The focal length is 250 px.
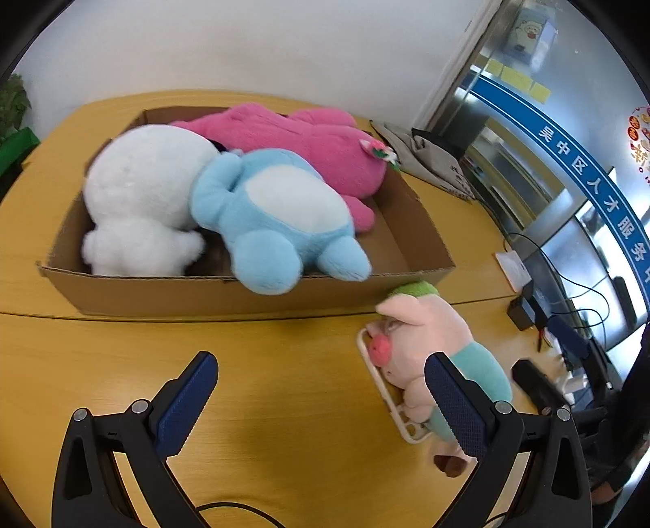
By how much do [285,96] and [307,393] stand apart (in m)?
0.875

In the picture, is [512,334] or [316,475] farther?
[512,334]

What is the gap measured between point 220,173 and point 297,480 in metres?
0.287

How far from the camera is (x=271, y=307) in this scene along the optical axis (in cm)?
23.8

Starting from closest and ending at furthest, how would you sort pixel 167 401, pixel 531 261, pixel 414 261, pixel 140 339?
1. pixel 167 401
2. pixel 140 339
3. pixel 414 261
4. pixel 531 261

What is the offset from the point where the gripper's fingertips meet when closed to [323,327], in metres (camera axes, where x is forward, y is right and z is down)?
(0.138, 0.002, 0.016)

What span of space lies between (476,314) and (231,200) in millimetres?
416

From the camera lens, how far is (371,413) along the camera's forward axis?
0.229 metres

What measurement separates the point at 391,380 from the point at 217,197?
23.9 cm

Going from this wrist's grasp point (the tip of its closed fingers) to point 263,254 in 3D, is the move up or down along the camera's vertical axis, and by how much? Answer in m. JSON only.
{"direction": "up", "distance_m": 0.052}

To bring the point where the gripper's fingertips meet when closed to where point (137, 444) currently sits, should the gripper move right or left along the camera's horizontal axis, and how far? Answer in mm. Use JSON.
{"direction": "left", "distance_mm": 53}

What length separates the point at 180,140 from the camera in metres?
0.176

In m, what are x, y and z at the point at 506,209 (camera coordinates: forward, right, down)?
(0.660, 0.638, -0.244)

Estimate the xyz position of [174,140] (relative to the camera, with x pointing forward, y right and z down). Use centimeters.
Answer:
(17.2, -13.4, -12.8)

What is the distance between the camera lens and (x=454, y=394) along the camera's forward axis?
78 mm

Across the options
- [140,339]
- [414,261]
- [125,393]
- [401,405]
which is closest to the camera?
[125,393]

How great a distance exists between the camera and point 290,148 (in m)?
0.289

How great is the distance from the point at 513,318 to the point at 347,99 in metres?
0.863

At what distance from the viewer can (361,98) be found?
0.735 metres

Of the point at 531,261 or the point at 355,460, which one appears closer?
the point at 355,460

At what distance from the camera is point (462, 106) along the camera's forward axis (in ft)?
2.402

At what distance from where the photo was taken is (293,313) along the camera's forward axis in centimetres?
26.4

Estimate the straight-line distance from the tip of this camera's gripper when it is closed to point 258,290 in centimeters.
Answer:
5.8

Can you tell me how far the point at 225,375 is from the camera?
0.672 feet

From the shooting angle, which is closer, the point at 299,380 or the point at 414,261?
the point at 299,380

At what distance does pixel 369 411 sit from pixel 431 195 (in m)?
0.551

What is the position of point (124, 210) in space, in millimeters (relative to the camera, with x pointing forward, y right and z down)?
(155, -166, -59)
